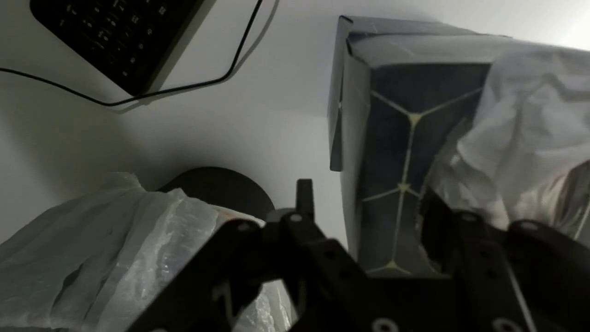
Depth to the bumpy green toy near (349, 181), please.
I don't see the bumpy green toy anywhere in the frame.

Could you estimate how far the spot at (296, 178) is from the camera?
The spot at (296, 178) appears at a camera distance of 17.7 in.

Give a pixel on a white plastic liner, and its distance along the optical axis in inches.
(115, 258), 8.4 in

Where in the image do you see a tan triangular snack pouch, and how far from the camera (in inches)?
This image doesn't seem to have a tan triangular snack pouch in it.

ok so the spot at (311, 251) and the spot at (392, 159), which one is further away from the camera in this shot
Comparing the spot at (392, 159) and the spot at (311, 251), the more distant object is the spot at (392, 159).

